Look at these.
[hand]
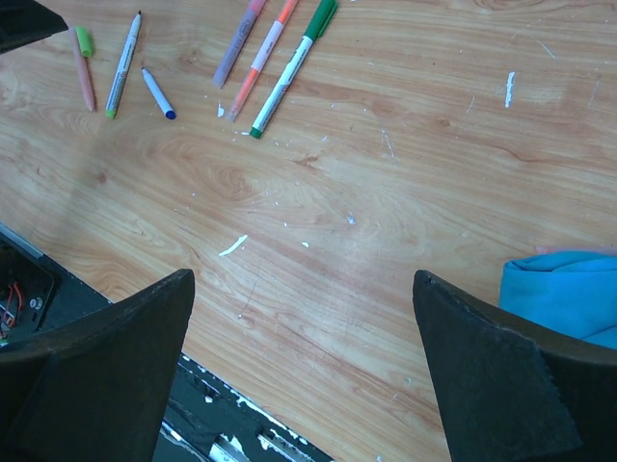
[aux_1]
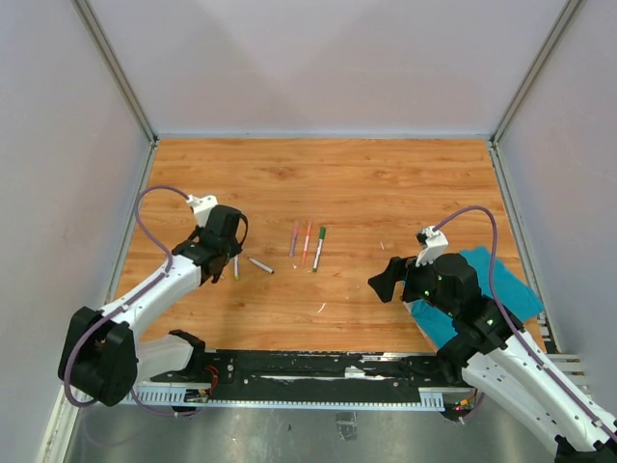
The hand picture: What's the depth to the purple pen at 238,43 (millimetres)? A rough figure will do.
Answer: 364
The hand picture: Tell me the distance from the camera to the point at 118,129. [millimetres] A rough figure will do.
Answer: 432
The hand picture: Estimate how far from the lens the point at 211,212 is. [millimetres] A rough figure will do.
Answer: 355
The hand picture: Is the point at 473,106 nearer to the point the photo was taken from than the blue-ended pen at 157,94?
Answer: yes
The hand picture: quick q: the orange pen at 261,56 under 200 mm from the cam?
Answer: no
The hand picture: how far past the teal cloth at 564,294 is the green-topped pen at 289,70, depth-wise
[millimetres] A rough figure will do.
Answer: 132
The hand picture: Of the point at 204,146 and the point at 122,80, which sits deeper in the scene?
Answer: point at 122,80
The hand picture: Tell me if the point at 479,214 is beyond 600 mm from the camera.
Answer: no
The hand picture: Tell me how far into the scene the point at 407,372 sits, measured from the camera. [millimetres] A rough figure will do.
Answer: 261
